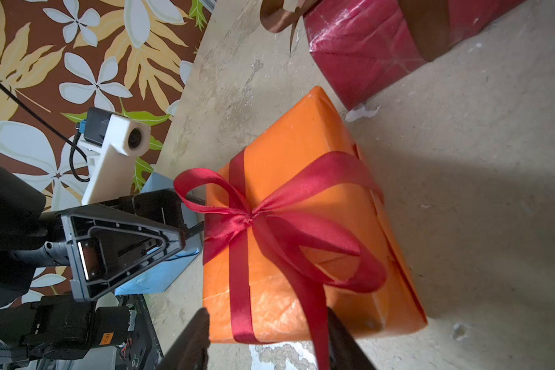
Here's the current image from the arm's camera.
the on-screen vertical direction for getting the red ribbon at column 286, row 230 to the orange gift box at column 310, row 132 is up
As viewed by the camera, the red ribbon at column 286, row 230 sits, relative to the gripper fingers, on the right.
For the orange gift box at column 310, row 132 to line up with the gripper, a person would need to move it in this view to the left.
